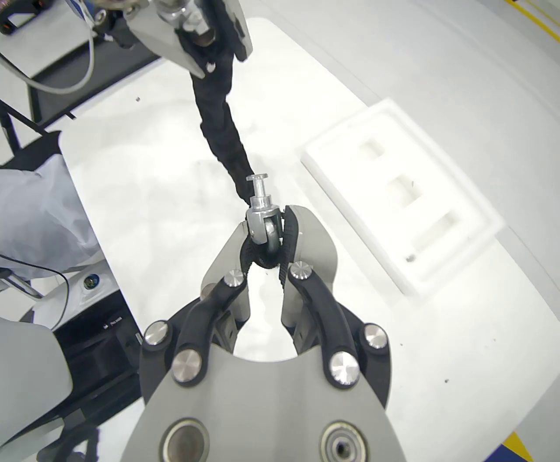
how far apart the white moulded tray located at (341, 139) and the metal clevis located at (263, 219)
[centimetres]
Approximately 33.9 centimetres
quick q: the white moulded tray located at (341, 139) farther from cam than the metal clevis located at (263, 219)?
Yes
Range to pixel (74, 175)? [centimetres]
Approximately 42.9 centimetres
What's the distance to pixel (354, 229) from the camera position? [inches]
Approximately 14.6 inches
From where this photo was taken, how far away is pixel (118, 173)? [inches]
Approximately 16.7 inches
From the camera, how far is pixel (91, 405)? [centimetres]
Approximately 52.0 centimetres
